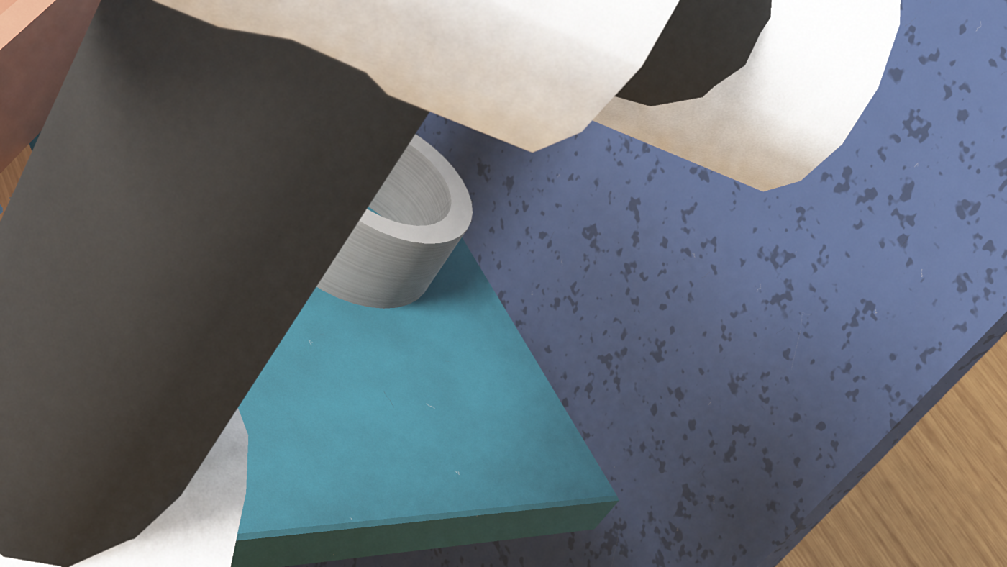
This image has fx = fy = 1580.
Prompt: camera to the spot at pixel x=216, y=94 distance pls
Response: 0.327 m

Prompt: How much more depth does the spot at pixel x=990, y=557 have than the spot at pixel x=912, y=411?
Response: 1.252 m

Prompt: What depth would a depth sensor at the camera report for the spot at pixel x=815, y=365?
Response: 0.917 m

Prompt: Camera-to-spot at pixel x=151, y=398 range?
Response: 0.385 m

